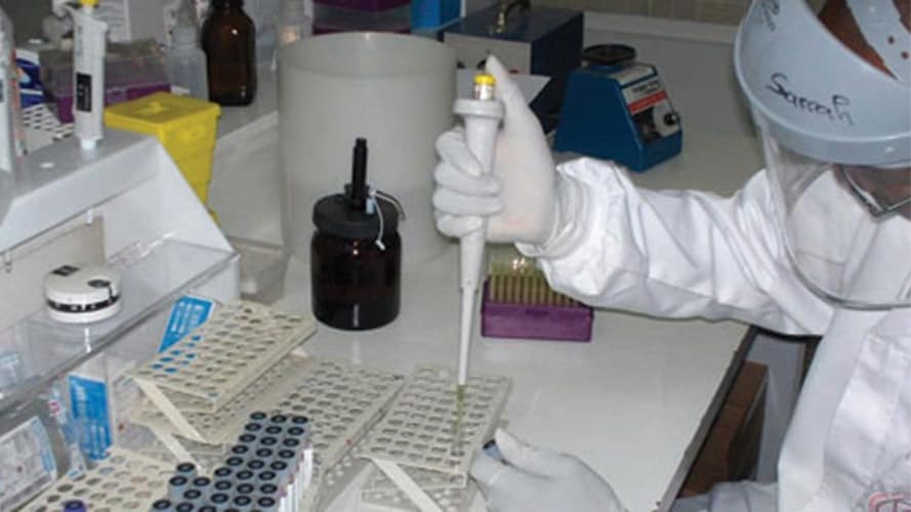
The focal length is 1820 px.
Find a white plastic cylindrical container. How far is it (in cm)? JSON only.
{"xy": [367, 110], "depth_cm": 210.3}
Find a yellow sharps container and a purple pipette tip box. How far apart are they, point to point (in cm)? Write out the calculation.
Yellow sharps container: at (174, 131), depth ≈ 189.1 cm
Purple pipette tip box: at (535, 321), depth ≈ 204.7 cm
Offset across the image ≈ 43.1 cm
Depth offset = 204.7 - 189.1 = 15.6 cm
Straight-line distance = √(offset across the image² + depth offset²) = √(43.1² + 15.6²) = 45.8 cm
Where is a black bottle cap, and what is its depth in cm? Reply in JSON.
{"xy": [355, 206], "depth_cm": 199.4}
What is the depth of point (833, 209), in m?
1.737
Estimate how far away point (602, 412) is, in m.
1.921
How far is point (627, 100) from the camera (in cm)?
253.2
